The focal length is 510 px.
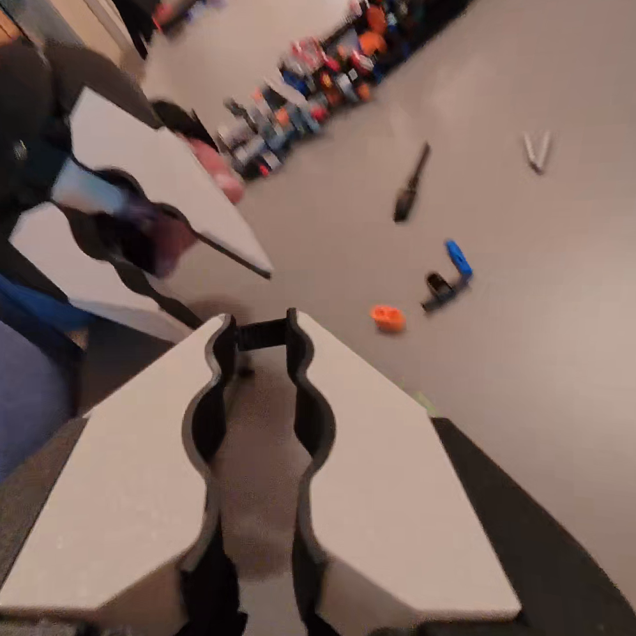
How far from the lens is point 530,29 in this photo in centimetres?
35.2

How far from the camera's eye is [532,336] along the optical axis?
8.71 inches

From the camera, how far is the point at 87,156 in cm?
19.4

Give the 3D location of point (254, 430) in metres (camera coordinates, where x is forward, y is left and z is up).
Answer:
(0.260, 0.035, -0.060)

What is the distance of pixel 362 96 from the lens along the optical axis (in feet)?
1.311

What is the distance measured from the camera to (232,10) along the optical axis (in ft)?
2.429

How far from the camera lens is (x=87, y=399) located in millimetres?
352

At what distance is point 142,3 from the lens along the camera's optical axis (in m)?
1.039

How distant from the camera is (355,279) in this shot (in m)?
0.293

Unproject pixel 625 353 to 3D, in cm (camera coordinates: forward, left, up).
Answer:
(20.0, -10.8, -1.5)

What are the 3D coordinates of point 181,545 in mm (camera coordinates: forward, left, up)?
(66, 19, -32)

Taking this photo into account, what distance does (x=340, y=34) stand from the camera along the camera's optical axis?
1.371 ft
